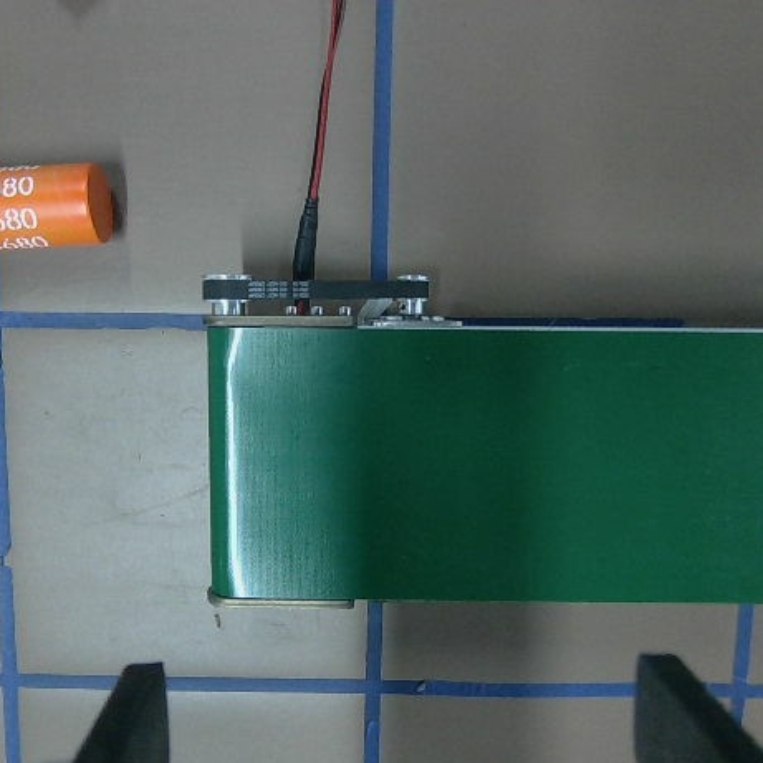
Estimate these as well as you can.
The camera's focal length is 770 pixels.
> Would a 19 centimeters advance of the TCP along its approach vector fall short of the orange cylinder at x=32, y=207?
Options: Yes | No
Yes
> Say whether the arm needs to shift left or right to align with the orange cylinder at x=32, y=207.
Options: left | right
left
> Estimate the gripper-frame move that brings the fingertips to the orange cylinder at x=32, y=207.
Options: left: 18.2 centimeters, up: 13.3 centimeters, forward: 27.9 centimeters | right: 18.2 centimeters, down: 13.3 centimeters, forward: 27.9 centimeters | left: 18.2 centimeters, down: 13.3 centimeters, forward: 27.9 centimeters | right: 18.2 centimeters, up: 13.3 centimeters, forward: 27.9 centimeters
left: 18.2 centimeters, up: 13.3 centimeters, forward: 27.9 centimeters
